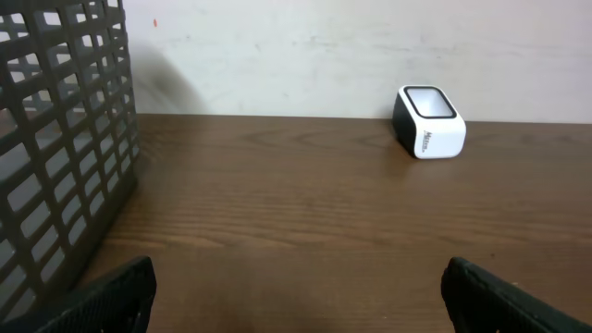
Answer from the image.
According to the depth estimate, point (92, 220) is 28.6cm from the camera.
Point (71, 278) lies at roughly 26.5cm from the camera.
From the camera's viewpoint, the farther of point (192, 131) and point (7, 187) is point (192, 131).
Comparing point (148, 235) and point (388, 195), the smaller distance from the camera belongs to point (148, 235).
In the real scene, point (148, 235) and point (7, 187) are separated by 16.4cm, point to point.
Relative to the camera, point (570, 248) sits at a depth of 33.9cm.
